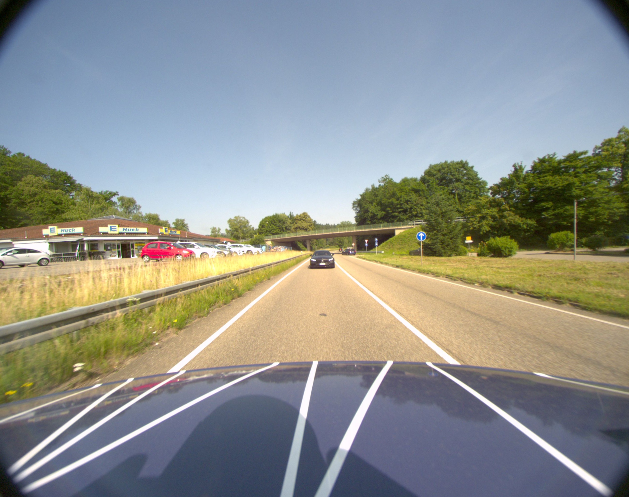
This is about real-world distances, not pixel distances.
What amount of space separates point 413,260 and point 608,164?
33333 mm

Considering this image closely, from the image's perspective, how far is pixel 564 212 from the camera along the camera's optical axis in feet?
99.6

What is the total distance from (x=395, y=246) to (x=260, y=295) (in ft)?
138

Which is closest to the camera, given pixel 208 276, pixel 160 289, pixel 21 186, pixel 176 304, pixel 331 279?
pixel 176 304

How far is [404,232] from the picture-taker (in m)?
48.6

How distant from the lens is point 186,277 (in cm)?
817

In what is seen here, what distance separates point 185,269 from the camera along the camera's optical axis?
10.2m

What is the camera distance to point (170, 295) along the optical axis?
4933mm

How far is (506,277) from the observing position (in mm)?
9400

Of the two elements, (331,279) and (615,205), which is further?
(615,205)

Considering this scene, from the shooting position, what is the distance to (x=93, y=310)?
417 centimetres

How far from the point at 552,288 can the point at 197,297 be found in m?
10.9

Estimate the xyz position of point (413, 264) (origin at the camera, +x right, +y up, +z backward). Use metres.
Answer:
(7.52, -1.06, -16.95)

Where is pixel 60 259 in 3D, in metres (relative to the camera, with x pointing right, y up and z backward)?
(-32.17, -1.01, -27.78)

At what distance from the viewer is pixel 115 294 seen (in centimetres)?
506

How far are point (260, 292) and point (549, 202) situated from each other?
4278 cm

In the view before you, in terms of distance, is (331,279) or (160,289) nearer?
(160,289)

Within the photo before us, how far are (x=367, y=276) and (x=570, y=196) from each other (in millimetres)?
36983

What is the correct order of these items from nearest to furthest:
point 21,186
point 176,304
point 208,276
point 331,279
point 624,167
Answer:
point 176,304
point 208,276
point 331,279
point 624,167
point 21,186

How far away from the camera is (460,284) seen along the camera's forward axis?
31.0ft

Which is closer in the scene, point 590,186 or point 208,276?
point 208,276

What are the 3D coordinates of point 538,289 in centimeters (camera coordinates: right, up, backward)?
(711, -123, -705)

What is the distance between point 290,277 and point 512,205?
39.9m
